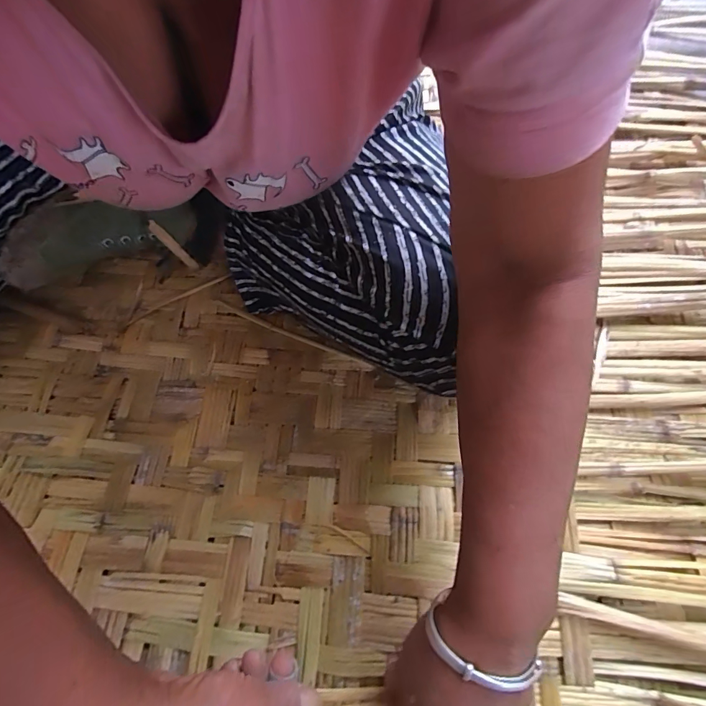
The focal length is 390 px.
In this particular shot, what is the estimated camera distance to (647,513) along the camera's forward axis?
1.164 ft

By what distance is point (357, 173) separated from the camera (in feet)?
1.091

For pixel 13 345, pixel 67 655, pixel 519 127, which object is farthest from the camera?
pixel 13 345

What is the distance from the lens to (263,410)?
39.6 cm

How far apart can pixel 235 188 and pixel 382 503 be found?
0.293 meters

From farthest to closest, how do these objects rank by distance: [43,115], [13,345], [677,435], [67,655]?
[13,345] → [677,435] → [43,115] → [67,655]

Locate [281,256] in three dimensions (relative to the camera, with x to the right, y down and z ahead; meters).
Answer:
(-0.065, -0.086, 0.352)

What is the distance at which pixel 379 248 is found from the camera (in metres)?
0.303

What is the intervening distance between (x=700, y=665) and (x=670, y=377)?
24.0 centimetres

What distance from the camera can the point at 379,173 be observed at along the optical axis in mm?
328

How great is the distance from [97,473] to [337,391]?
0.241 meters

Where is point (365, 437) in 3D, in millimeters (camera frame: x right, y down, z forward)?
(12, 82, 382)

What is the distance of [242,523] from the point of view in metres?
0.361

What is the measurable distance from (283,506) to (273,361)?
143 mm

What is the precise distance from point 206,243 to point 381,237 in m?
0.204

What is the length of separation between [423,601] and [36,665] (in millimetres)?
262

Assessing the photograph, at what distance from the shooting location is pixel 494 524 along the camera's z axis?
0.704ft

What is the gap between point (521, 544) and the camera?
0.683 feet

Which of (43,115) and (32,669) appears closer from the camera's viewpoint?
(32,669)

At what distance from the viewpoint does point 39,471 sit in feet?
1.213

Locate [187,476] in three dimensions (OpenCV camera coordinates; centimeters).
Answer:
(-15.8, 11.8, 37.5)

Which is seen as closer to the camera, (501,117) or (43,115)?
(501,117)

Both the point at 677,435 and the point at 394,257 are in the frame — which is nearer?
the point at 394,257
